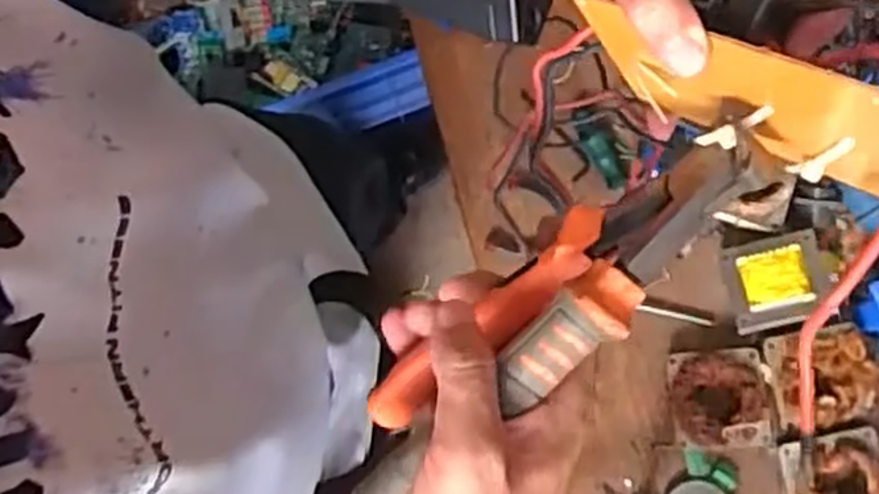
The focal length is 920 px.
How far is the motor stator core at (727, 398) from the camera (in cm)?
79.7
